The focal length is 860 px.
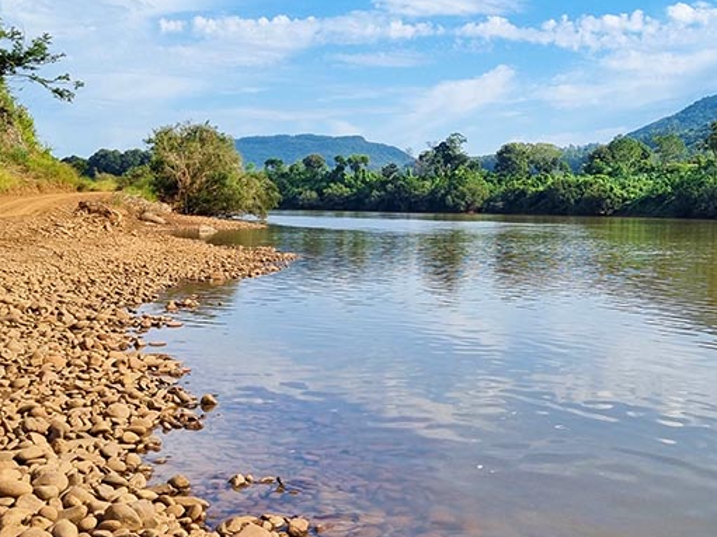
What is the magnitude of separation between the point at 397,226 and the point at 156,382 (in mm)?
66758

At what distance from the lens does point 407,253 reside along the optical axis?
1666 inches

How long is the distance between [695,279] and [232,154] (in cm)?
4722

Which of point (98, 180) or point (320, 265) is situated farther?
point (98, 180)

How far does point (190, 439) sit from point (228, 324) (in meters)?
9.28

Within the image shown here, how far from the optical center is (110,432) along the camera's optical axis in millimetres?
9906

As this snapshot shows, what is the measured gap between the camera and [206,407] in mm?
11775

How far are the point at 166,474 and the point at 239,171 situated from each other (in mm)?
62851

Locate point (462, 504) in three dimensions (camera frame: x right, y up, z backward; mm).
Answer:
(973, -2179, -7924)

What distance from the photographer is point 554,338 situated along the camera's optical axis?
54.4 ft

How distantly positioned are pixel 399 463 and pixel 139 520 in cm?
299

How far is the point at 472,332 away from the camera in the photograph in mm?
17565

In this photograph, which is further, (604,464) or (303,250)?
(303,250)

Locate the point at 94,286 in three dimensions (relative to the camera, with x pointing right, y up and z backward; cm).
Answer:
(-672, -45, -2356)

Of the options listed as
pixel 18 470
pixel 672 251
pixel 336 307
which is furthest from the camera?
pixel 672 251

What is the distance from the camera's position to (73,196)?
48.0 meters

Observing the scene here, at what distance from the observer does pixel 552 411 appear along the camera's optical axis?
438 inches

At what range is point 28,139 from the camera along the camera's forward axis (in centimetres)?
5883

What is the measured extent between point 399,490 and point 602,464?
7.27 feet

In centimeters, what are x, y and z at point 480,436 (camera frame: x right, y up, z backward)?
(145, -199, -1006)

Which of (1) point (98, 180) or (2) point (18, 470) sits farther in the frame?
(1) point (98, 180)

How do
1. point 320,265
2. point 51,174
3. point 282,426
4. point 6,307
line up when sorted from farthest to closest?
point 51,174 > point 320,265 > point 6,307 > point 282,426

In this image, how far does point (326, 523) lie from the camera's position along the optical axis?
759cm
